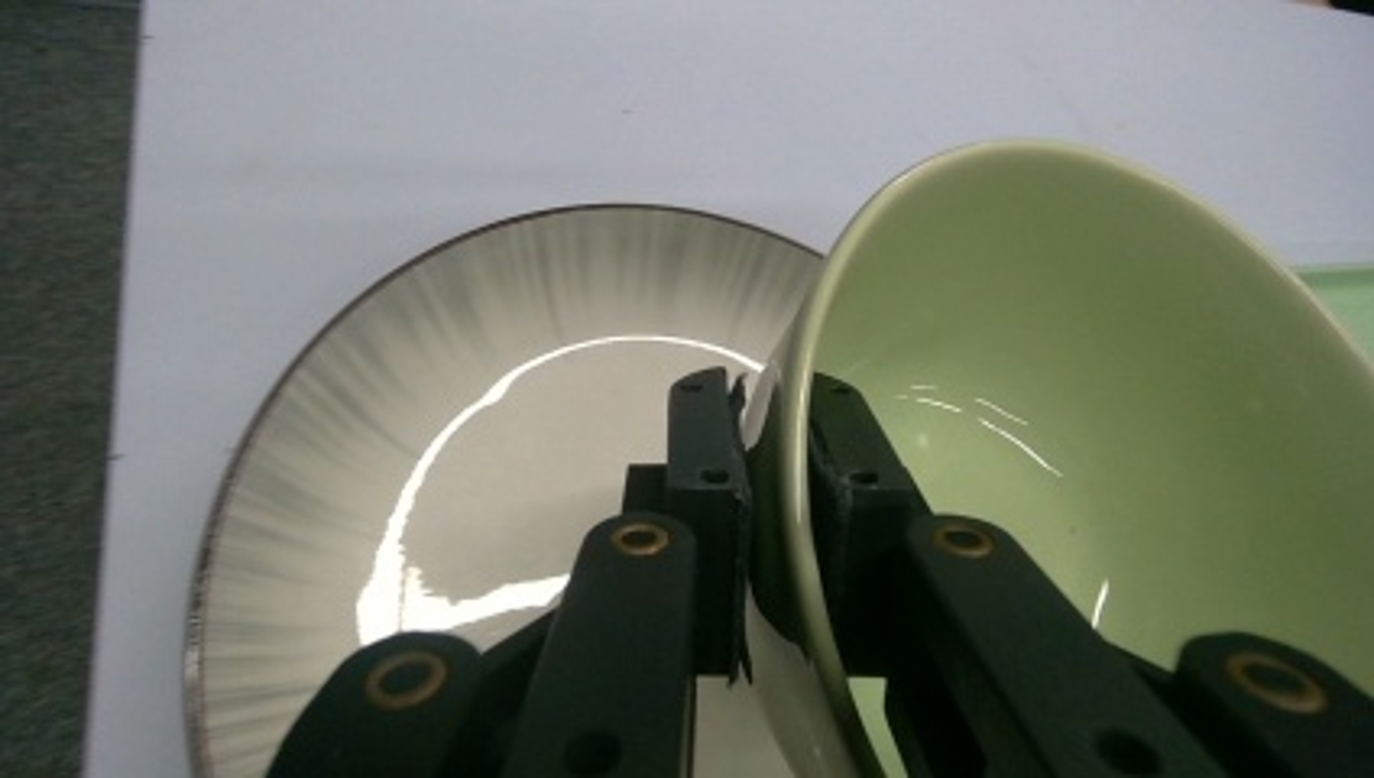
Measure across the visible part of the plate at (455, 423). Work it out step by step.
Actual size ≈ 14.4 cm
Opposite edges: (196, 741), (661, 209)
Apparent size = √((661 - 196)² + (741 - 209)²) = 707 px
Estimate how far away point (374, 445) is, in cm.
15.0
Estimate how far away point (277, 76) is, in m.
0.202
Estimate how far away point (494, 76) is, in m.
0.228
